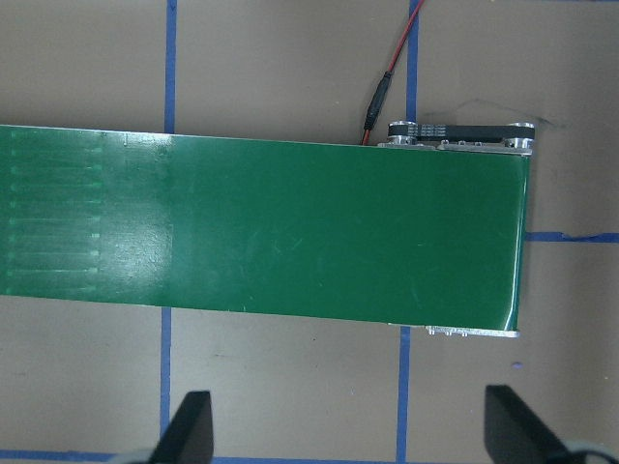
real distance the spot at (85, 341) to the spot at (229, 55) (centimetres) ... 32.8
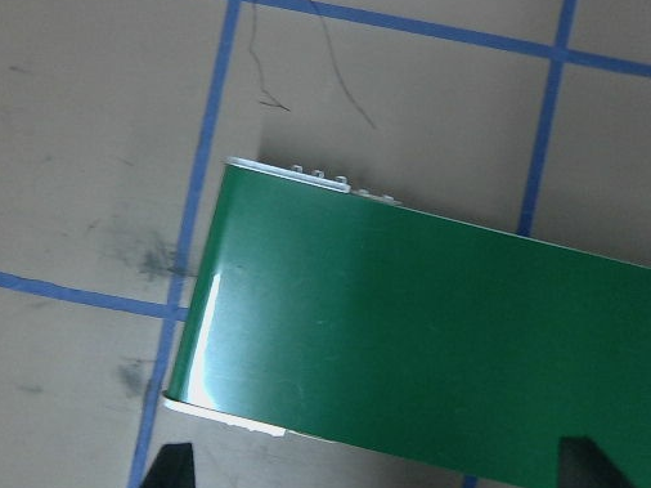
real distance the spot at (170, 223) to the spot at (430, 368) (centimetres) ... 21.6
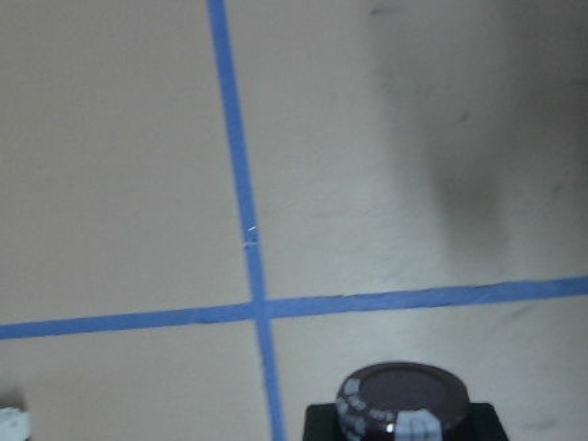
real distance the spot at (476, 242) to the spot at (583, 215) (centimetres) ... 5.6
